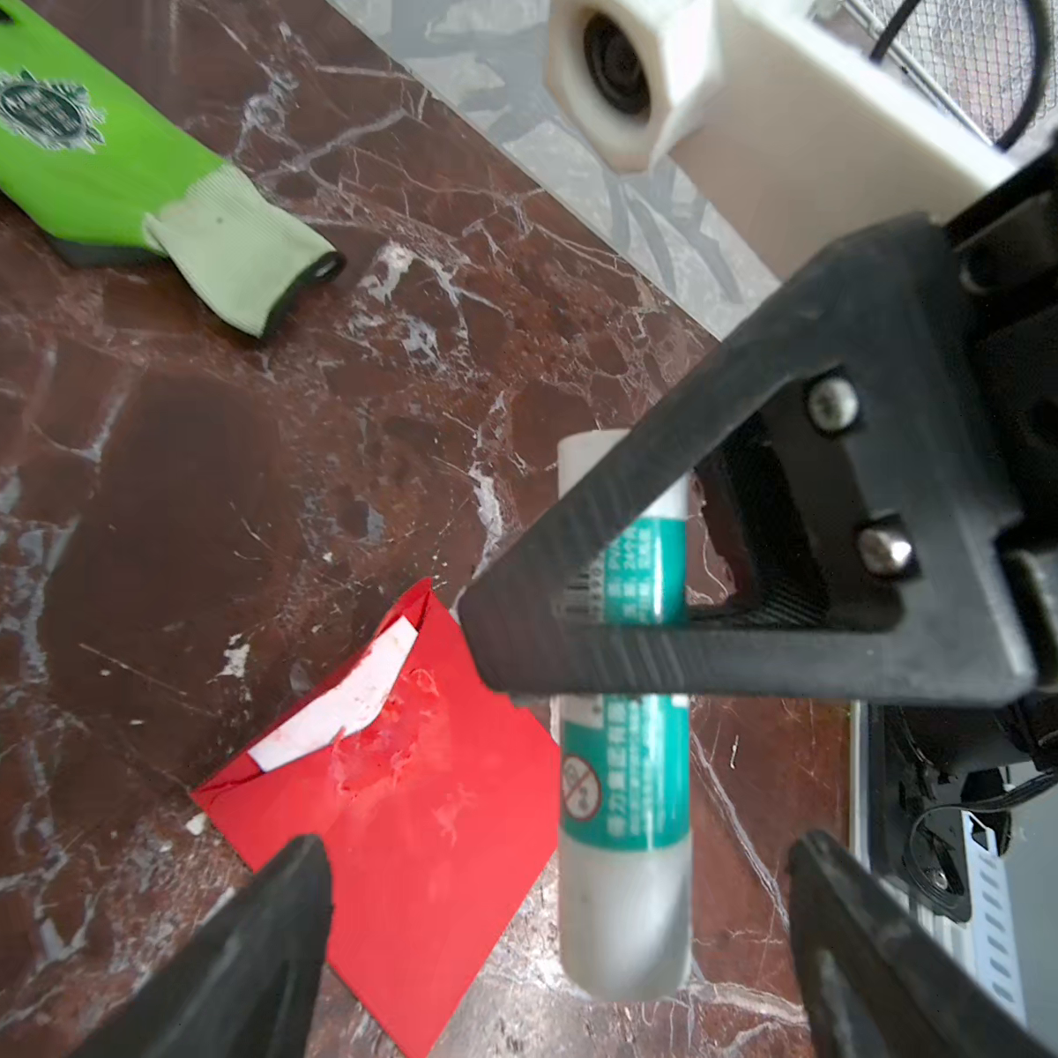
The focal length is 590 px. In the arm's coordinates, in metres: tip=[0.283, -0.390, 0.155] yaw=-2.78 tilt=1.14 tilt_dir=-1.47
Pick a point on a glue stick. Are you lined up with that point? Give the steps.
Glue stick: pixel (624, 787)
Where the gripper would land if it went straight down: (554, 863)
Offset right in the image ≈ 0.007 m
Offset up in the image ≈ 0.009 m
Image right, in the arm's axes = (cos(yaw), sin(yaw)) = (cos(-2.78), sin(-2.78)) = (-0.935, -0.354)
Image up, in the arm's axes = (-sin(yaw), cos(yaw)) = (0.354, -0.935)
Move = offset right × image right + offset up × image up = 0.007 × (-0.935, -0.354) + 0.009 × (0.354, -0.935) = (-0.003, -0.011) m
Goal = tip + move = (0.283, -0.390) + (-0.003, -0.011) = (0.280, -0.401) m
Length of the move = √((-0.003)² + (-0.011)²) = 0.011 m
Lined up (within 0.02 m)? 0.011 < 0.02, so yes
